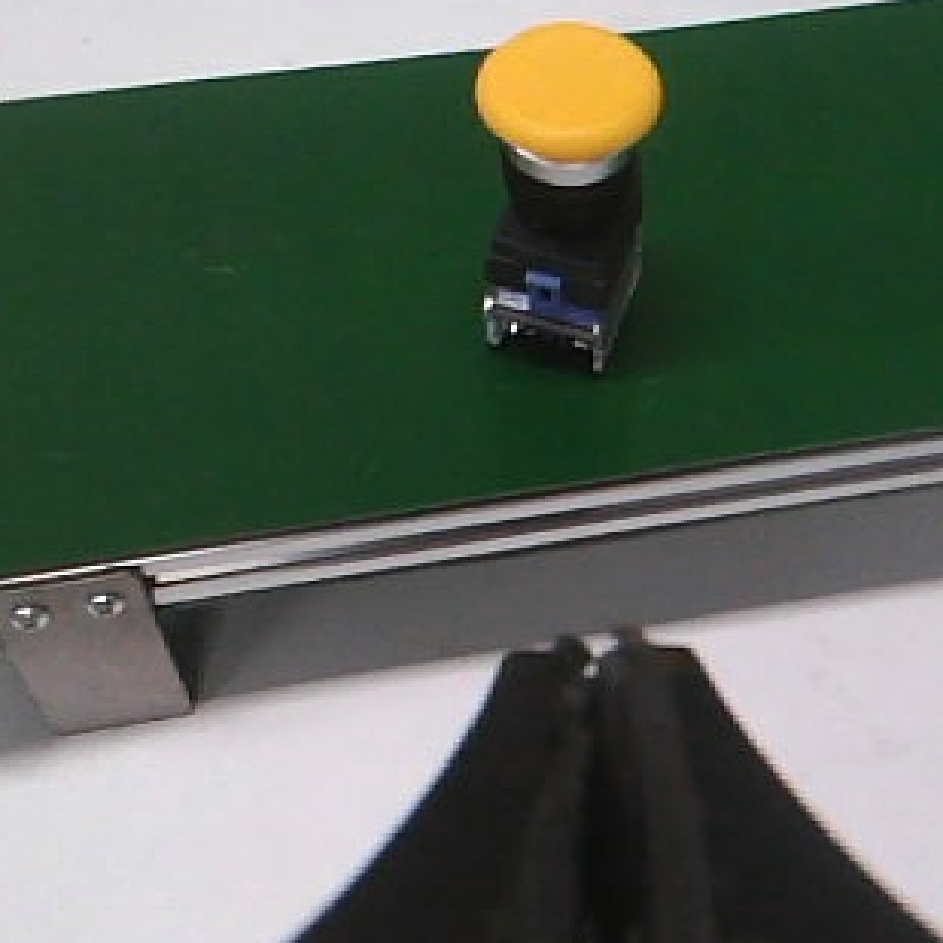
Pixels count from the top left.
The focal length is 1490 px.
- Is the breadth of the round yellow-capped push button smaller than 0.082 meters?
- Yes
- What is the depth value of the round yellow-capped push button (m)?
- 0.300 meters
